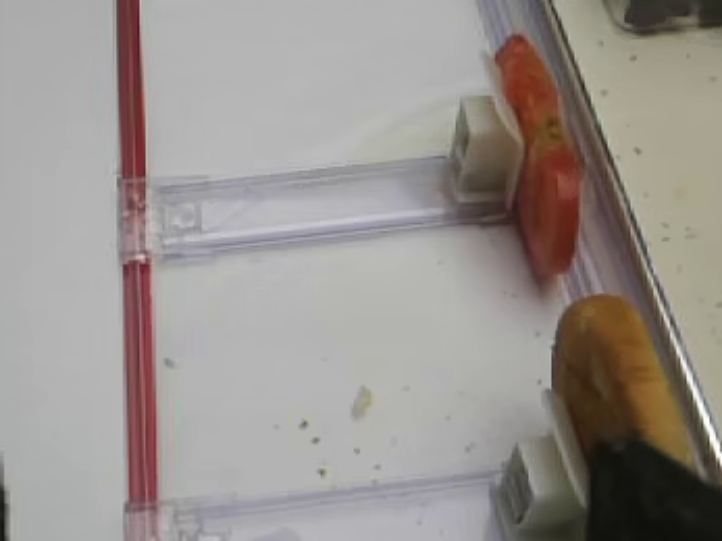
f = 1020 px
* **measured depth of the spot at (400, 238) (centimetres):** 40
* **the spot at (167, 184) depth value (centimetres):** 41
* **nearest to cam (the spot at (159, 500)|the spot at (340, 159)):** spot at (159, 500)
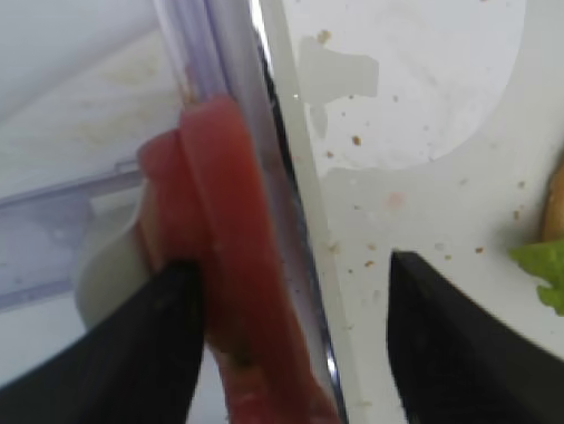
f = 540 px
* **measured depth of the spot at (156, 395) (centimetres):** 9
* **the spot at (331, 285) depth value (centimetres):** 19
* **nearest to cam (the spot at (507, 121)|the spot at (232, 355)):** spot at (232, 355)
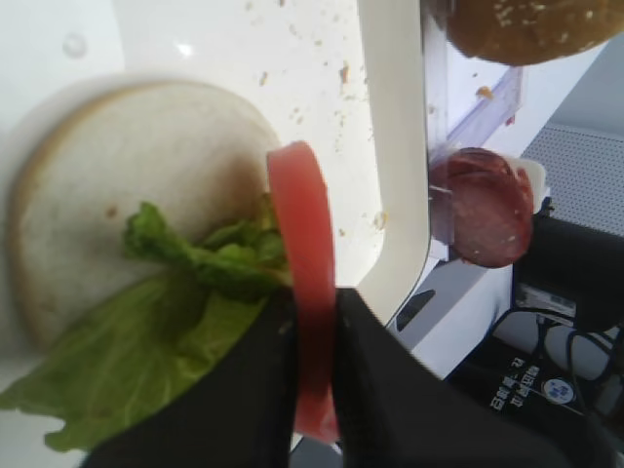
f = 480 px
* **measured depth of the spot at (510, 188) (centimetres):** 24
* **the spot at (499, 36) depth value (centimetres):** 20
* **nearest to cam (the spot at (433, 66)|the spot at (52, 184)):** spot at (52, 184)
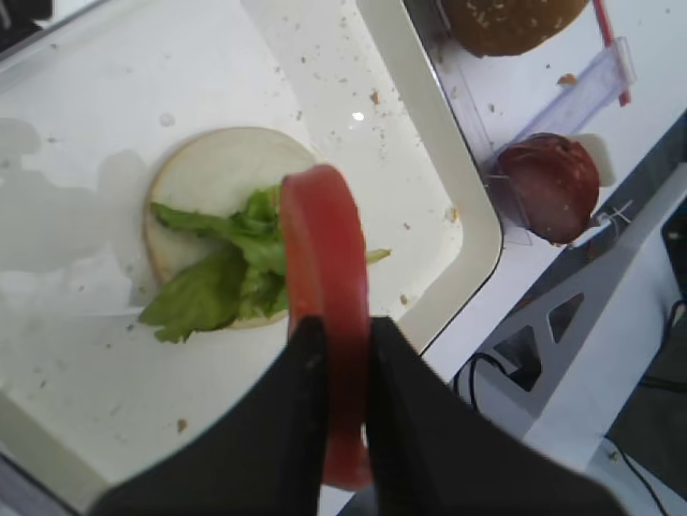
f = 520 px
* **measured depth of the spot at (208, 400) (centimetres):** 26
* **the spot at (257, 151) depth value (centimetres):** 24
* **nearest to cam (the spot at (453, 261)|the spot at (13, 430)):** spot at (13, 430)
